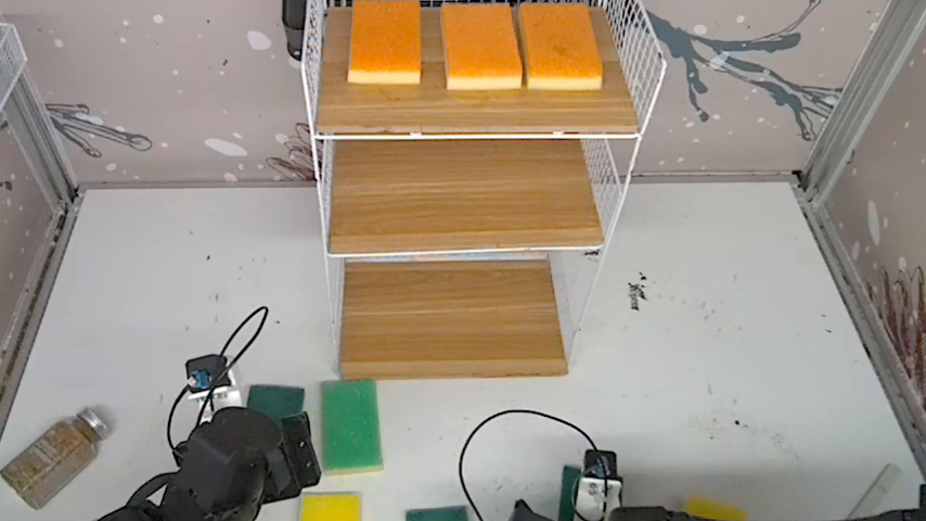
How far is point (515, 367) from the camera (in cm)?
100.0
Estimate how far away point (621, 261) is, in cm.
112.8
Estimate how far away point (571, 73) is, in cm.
72.6
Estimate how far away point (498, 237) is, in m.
0.837
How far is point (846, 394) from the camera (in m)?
1.001
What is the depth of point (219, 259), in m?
1.151
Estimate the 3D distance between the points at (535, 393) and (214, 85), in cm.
61.8
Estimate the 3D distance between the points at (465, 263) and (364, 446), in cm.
33.0
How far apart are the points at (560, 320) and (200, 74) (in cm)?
61.2
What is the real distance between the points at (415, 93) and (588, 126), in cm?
16.1
